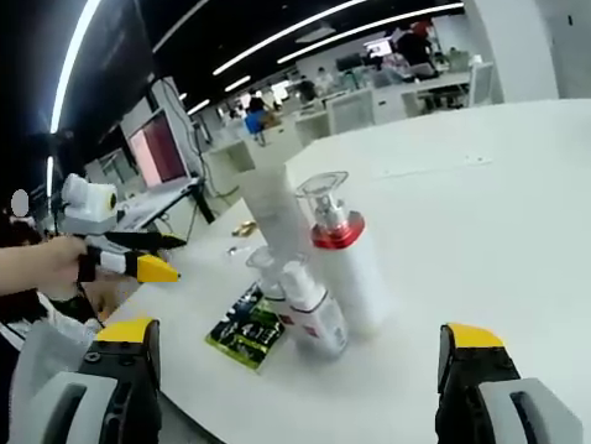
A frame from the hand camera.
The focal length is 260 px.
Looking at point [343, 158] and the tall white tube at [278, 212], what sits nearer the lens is the tall white tube at [278, 212].
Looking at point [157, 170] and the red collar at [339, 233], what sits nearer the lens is the red collar at [339, 233].
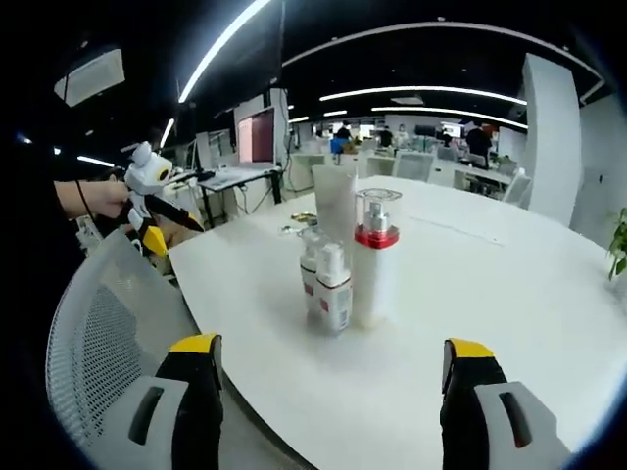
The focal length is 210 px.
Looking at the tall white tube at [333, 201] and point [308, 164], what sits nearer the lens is the tall white tube at [333, 201].
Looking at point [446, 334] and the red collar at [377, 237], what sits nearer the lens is the red collar at [377, 237].
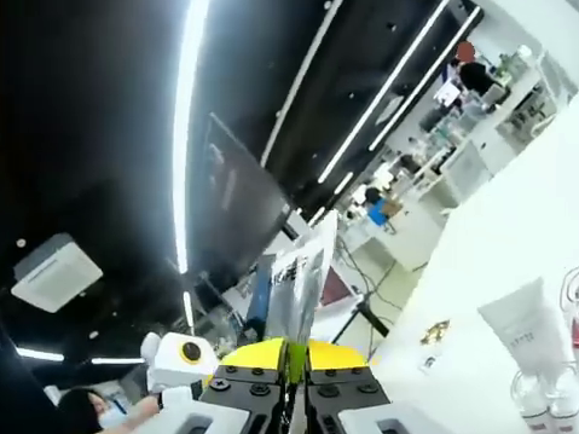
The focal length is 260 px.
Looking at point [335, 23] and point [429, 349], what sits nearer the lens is point [429, 349].
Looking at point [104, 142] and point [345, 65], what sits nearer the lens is point [104, 142].
